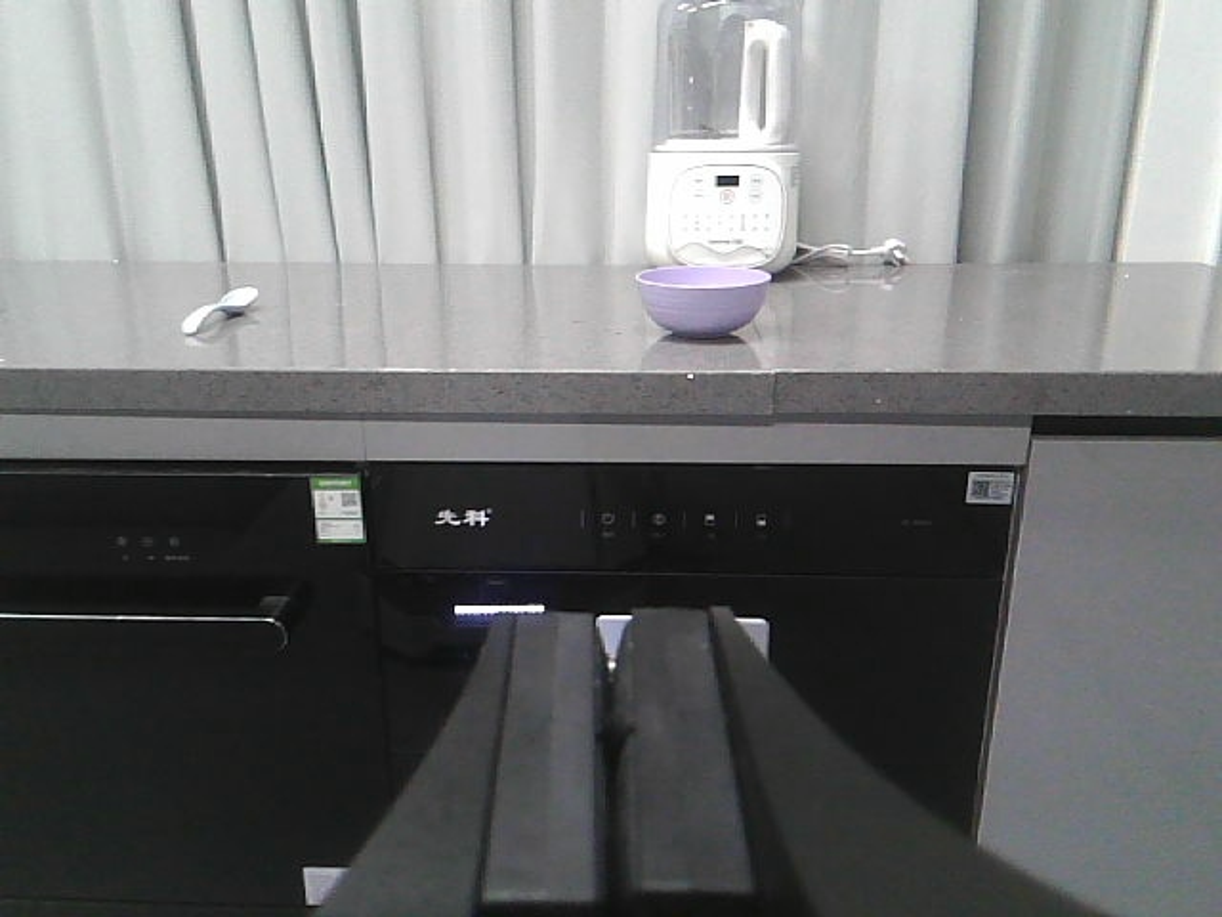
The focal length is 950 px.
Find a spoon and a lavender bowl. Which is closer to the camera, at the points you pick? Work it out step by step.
Spoon: pixel (235, 300), depth ≈ 105.9 cm
Lavender bowl: pixel (690, 300), depth ≈ 89.2 cm
Depths: 89.2 < 105.9
Closer: lavender bowl
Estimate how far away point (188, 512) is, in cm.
88.6
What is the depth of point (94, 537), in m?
0.897
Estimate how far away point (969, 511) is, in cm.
86.8
